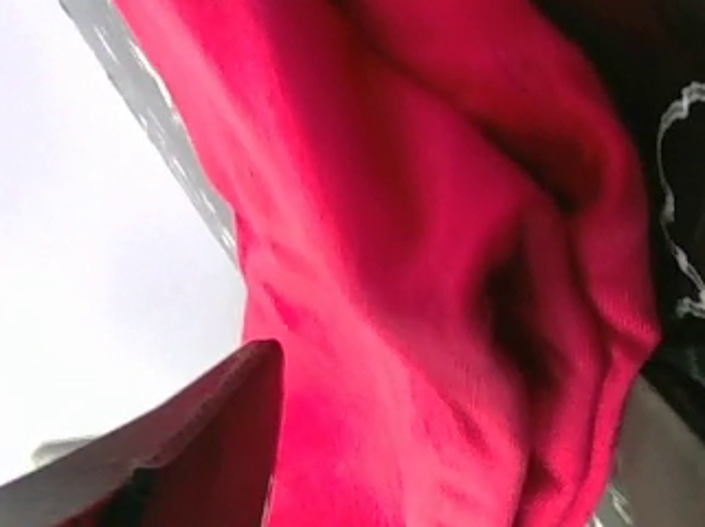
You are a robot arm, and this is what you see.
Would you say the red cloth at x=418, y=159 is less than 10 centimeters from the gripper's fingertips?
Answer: yes
